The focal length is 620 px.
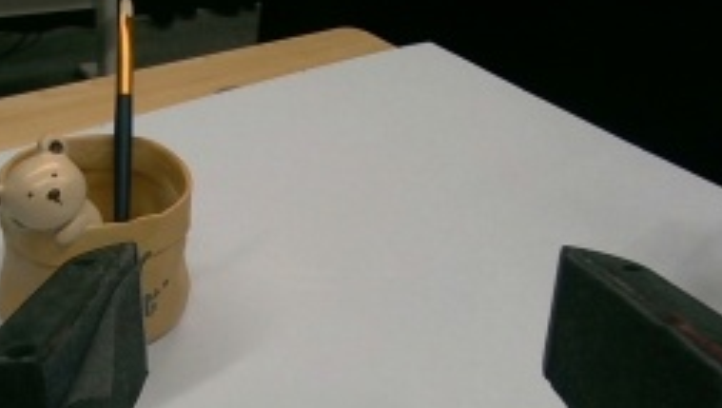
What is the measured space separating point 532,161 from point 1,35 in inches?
80.58

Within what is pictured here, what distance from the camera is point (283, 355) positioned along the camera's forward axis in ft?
0.96

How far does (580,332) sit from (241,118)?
40.7cm

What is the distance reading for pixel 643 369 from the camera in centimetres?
8.2

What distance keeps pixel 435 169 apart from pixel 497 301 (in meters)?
0.14

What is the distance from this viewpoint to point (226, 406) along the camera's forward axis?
10.28 inches

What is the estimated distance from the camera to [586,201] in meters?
0.49

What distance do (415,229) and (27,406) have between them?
0.35m

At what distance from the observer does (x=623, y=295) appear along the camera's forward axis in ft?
0.28

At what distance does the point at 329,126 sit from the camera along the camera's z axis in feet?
1.62

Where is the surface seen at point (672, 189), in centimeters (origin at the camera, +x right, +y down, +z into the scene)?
(24.7, -1.0, 53.3)

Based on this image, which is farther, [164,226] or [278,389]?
[278,389]

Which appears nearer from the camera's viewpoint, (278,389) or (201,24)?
(278,389)

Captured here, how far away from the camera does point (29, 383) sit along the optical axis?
0.197 feet

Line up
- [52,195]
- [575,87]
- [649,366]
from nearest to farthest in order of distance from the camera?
[649,366], [52,195], [575,87]

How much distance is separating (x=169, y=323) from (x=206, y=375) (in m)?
0.03

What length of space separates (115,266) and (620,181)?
19.83 inches

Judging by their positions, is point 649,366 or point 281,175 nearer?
point 649,366

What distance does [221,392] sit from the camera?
267mm

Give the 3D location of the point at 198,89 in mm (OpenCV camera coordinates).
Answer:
(-142, -99, 535)

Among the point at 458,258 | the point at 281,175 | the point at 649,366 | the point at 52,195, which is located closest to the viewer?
the point at 649,366

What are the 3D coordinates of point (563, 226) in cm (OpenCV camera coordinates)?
(13.9, 1.7, 45.2)

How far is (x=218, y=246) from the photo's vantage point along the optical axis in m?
0.35
